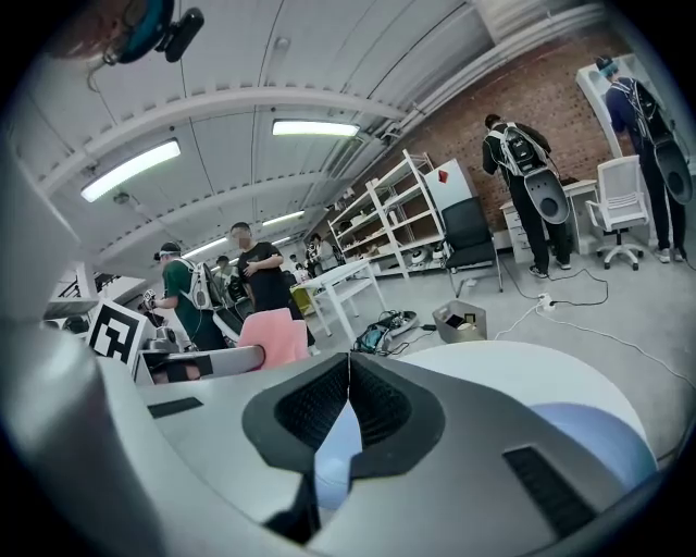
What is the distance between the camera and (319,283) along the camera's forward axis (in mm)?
1452

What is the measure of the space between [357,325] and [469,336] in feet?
4.661

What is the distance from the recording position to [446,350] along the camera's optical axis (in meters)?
0.308

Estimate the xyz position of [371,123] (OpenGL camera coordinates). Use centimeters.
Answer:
(36.0, 265.5, -234.7)

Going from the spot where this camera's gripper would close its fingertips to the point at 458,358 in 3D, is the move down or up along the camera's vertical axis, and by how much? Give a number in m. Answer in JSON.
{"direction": "down", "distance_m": 0.117}

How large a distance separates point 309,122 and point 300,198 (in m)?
3.075

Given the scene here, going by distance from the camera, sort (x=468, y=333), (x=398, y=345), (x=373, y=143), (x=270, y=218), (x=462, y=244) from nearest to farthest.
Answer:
(x=468, y=333) → (x=398, y=345) → (x=462, y=244) → (x=373, y=143) → (x=270, y=218)

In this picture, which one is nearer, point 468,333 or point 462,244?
point 468,333

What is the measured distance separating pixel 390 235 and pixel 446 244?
1.033m

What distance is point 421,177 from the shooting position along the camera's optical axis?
7.170 feet

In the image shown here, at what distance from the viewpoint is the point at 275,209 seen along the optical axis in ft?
14.167

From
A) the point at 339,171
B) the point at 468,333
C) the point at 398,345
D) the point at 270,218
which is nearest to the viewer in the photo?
the point at 468,333

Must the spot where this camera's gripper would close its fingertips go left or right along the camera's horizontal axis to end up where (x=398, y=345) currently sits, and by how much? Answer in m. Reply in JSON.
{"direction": "right", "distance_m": 0.425}

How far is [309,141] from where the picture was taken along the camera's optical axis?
2318 mm

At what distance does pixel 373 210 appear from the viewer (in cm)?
335.7

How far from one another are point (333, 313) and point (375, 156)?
328.6 centimetres

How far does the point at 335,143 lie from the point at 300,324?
346.2cm

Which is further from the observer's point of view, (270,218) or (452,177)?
(270,218)

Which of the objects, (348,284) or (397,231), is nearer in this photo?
(348,284)

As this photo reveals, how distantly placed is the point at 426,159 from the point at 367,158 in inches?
49.81

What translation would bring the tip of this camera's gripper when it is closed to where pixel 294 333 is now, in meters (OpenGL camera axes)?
(-0.069, -0.028, -0.100)

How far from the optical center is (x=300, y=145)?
230.7 cm

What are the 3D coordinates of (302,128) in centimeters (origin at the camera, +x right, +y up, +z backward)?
(-56.9, 169.4, -154.9)

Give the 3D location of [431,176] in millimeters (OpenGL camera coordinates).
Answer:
(1102, 1321, -1967)

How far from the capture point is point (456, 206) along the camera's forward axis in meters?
1.649

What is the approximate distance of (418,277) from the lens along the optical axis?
279.6 centimetres

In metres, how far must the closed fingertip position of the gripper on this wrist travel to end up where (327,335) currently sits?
2.228
